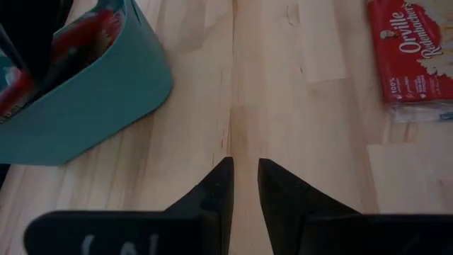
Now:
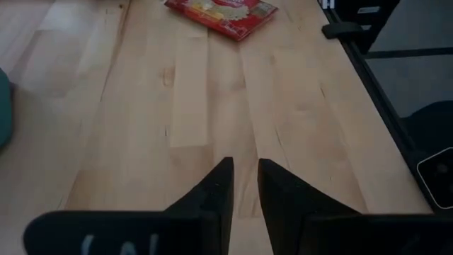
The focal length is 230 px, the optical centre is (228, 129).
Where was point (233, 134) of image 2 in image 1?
[373, 66]
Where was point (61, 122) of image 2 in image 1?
[205, 70]
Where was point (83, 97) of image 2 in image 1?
[217, 46]
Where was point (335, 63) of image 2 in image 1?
out of view
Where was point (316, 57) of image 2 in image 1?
out of view
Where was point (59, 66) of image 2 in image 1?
[189, 22]
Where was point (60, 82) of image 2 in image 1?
[194, 36]
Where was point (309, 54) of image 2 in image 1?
out of view
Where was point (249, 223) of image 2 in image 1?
[403, 148]
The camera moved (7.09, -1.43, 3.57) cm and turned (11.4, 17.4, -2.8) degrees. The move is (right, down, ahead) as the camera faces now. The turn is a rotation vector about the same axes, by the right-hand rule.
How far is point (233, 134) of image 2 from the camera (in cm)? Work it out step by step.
In image 1: (373, 66)
Lens distortion: small
Without the rotation = (373, 66) rotated by (-11.4, -17.4, 2.8) degrees = (288, 123)
Disparity in x = 288 - 233 = 55 px
Pixels from centre = 288 - 228 = 60 px
Depth = (focal length * move right - pixels from centre * move ahead) / disparity = (230 * 7.09 - 60 * 3.57) / 55 = (1630.7 - 214.2) / 55 = 1416.5 / 55 = 25.8 cm
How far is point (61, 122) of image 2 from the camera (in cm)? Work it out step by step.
In image 1: (205, 70)
Lens distortion: small
Without the rotation = (205, 70) rotated by (-11.4, -17.4, 2.8) degrees = (134, 112)
Disparity in x = 134 - 61 = 73 px
Pixels from centre = 134 - 228 = -94 px
Depth = (focal length * move right - pixels from centre * move ahead) / disparity = (230 * 7.09 - (-94) * 3.57) / 73 = (1630.7 - (-335.58)) / 73 = 1966.28 / 73 = 26.9 cm
